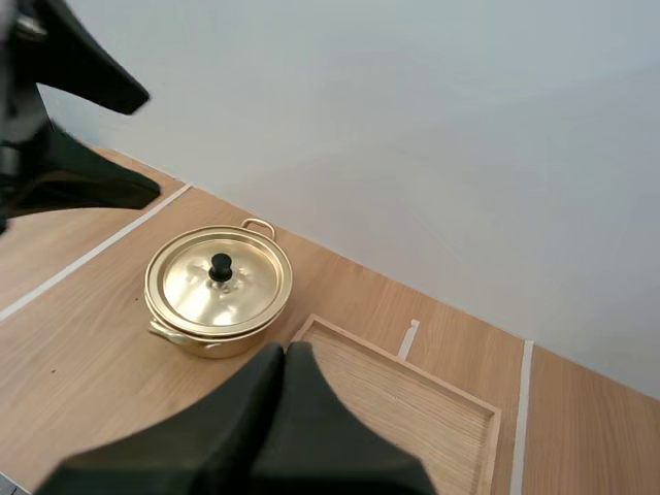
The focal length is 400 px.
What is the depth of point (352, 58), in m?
0.460
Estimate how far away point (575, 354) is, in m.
0.564
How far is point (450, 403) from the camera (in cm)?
48.3
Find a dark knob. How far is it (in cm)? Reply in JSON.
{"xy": [221, 262], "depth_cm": 45.8}
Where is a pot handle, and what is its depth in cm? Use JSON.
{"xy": [260, 222], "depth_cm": 53.9}
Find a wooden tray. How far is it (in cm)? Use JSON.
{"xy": [436, 422], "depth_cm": 46.2}
